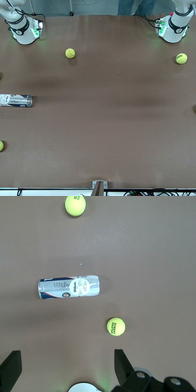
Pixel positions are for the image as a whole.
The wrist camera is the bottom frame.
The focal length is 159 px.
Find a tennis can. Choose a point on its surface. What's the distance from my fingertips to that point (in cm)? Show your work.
Where the fingertips would meet: pixel (68, 352), depth ≈ 16.4 cm
Tennis can: pixel (68, 287), depth ≈ 54.6 cm
Forward = object depth - fingertip depth = 54.6 - 16.4 = 38.2 cm
Right of the fingertips ≈ -2.3 cm
Down from the fingertips ≈ -8.5 cm
Straight-line distance = sqrt(forward^2 + right^2 + down^2) = sqrt(38.2^2 + (-2.3)^2 + (-8.5)^2) = 39.2 cm
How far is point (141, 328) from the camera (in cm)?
65.3
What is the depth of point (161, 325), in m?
0.650
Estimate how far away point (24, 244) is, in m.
0.583
